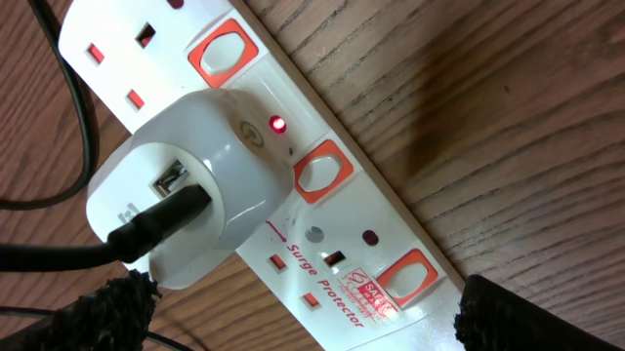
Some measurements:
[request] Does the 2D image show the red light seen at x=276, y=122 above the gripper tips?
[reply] Yes.
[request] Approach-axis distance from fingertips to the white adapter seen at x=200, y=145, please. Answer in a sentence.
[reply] Measured along the approach axis, the fingertips are short of the white adapter seen at x=200, y=145 by 0.4 inches.
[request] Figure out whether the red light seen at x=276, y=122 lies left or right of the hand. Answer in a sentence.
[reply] Relative to the gripper, the red light seen at x=276, y=122 is on the left.
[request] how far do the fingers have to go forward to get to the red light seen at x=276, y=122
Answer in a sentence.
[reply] Only counting the approach direction, the red light seen at x=276, y=122 is forward of the fingertip plane by 1.6 inches.
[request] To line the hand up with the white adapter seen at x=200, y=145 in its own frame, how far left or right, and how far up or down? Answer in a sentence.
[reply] The sideways and vertical offset from the gripper's axis to the white adapter seen at x=200, y=145 is 1.2 inches left and 1.7 inches up.
